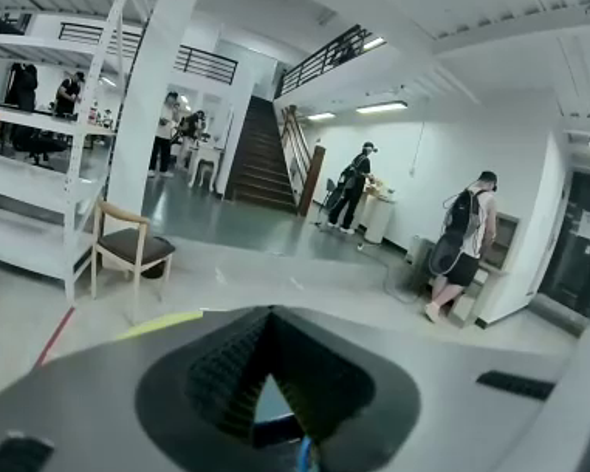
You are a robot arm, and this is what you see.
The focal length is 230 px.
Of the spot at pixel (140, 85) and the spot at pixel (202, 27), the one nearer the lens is the spot at pixel (140, 85).
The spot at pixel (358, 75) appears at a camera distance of 9.8ft.
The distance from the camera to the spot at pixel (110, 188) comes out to 4.3ft.
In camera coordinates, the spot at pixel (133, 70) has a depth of 3.5ft.
